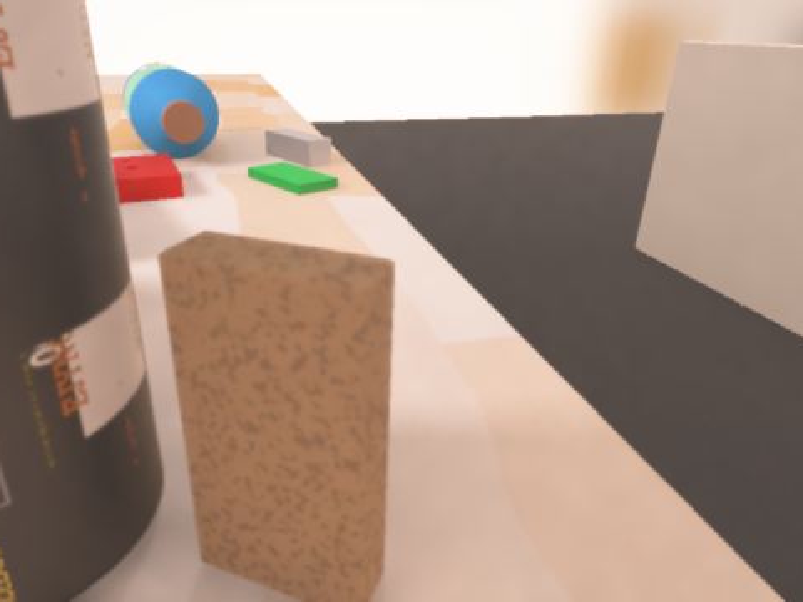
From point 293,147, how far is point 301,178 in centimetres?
8
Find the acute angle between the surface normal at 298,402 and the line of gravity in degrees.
90
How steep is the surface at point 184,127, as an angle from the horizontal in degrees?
90
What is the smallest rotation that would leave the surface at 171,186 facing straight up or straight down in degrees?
90
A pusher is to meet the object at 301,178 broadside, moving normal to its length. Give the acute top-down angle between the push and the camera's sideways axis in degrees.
45
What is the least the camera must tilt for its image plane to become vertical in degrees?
25
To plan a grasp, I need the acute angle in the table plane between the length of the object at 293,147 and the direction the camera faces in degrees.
44
